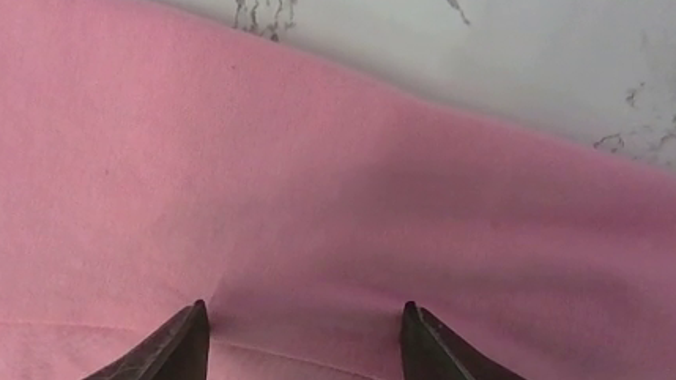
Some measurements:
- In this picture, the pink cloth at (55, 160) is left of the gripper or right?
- Left.
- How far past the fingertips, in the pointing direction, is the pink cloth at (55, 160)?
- About 3.6 centimeters.
